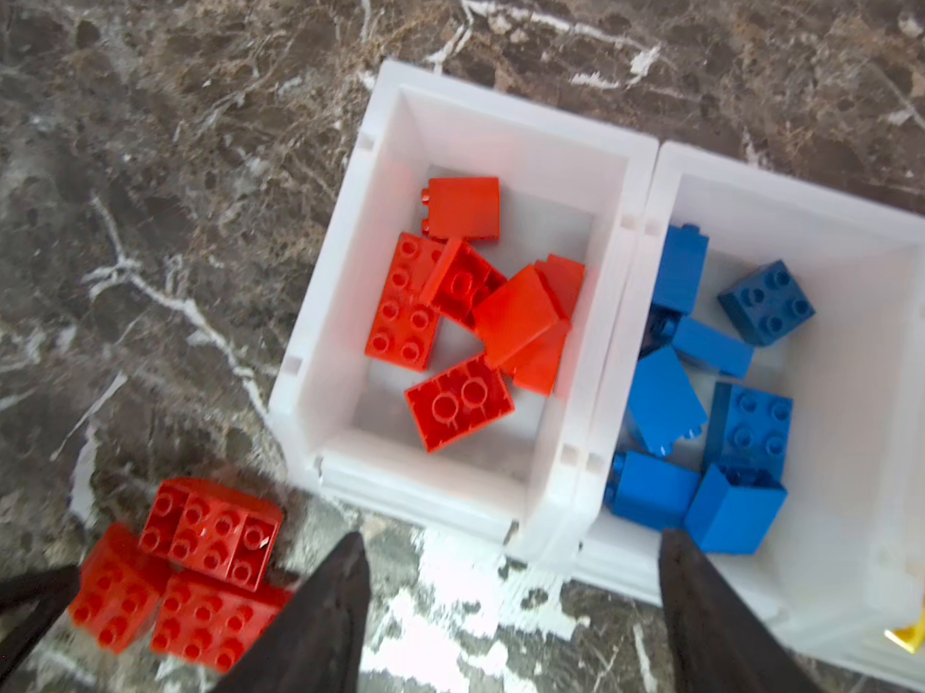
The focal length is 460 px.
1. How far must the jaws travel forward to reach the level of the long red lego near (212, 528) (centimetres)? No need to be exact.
9 centimetres ahead.
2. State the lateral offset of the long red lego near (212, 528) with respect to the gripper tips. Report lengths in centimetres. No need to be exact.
15 centimetres to the left or so.
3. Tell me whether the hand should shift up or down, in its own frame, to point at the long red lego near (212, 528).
Shift down.
